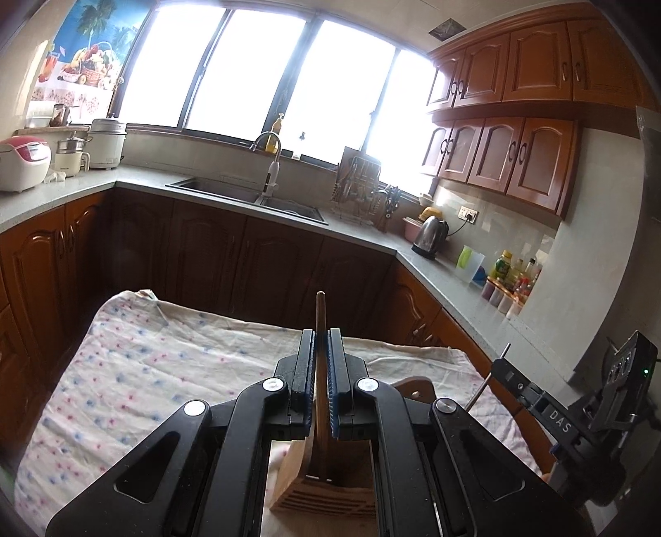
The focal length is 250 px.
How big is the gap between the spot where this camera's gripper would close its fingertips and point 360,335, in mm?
1289

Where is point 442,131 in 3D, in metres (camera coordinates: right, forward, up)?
(0.833, 1.376, 0.936)

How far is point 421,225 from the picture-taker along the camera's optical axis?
1.431 m

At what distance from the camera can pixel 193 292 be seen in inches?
46.37

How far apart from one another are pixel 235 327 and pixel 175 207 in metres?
0.844

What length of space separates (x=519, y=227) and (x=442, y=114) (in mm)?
853

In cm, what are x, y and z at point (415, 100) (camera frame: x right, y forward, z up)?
(75.8, 154.6, 132.2)

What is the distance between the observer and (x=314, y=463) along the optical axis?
0.141 meters

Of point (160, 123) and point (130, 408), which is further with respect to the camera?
point (160, 123)

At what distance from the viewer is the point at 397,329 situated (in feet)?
3.414

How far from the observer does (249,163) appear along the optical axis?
4.842 ft

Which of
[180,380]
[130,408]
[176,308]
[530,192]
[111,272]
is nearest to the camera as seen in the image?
[130,408]

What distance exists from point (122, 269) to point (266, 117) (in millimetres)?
1328

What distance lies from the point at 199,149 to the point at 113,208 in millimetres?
714

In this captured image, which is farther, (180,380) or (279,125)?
(279,125)

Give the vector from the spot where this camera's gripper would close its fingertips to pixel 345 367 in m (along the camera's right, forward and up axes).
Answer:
(0.011, -0.036, -0.003)

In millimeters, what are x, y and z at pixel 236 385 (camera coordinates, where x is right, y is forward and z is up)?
(-113, 318, -158)

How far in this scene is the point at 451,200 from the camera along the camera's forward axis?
164.0 centimetres

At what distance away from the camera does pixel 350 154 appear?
1467 millimetres

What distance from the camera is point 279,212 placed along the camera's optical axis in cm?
113.0

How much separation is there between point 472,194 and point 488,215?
0.197 meters

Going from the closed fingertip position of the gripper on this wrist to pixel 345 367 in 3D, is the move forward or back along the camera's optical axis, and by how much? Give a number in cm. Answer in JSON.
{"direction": "back", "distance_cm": 3.6}

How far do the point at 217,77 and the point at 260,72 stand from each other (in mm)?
319

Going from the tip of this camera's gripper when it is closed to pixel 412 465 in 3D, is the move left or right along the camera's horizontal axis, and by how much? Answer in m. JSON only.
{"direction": "right", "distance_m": 0.024}

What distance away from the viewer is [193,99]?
137.2 centimetres

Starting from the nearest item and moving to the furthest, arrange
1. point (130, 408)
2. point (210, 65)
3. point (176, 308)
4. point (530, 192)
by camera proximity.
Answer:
point (130, 408), point (176, 308), point (530, 192), point (210, 65)

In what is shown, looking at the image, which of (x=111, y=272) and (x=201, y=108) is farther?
(x=201, y=108)
